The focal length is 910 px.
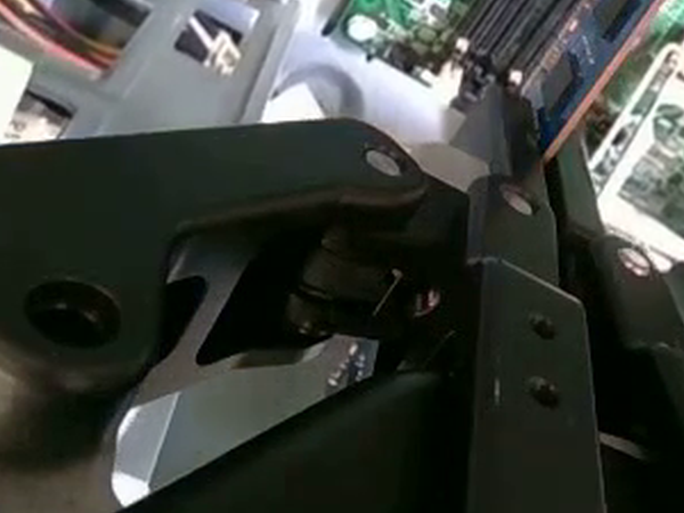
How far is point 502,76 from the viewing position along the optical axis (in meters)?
0.277

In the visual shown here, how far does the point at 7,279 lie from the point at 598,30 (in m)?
0.097

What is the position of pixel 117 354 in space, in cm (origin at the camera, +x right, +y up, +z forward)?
(-1.6, -0.7, 7.1)

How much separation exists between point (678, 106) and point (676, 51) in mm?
22

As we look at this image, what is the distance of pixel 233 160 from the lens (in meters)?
0.097

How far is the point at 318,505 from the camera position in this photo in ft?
0.235

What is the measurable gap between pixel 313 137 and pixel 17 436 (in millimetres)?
50

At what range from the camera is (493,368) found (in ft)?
0.267

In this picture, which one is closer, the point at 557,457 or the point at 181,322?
the point at 557,457

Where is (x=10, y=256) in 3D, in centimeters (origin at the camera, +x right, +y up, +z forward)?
(-2.5, 0.0, 7.5)

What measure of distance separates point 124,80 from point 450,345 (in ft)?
0.451

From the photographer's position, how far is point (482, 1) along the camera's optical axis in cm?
26.2

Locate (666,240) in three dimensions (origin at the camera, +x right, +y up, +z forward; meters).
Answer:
(0.108, 0.005, 0.289)

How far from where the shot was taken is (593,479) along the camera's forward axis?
0.073m

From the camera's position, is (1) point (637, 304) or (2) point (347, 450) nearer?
(2) point (347, 450)

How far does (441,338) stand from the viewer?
0.097 m

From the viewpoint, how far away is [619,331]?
4.07 inches

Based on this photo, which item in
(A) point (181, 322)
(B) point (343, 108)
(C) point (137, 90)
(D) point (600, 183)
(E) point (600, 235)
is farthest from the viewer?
(B) point (343, 108)

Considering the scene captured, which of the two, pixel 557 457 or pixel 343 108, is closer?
pixel 557 457

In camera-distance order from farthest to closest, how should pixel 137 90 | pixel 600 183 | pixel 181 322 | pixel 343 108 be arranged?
1. pixel 343 108
2. pixel 600 183
3. pixel 137 90
4. pixel 181 322

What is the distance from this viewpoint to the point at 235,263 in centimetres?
9.6
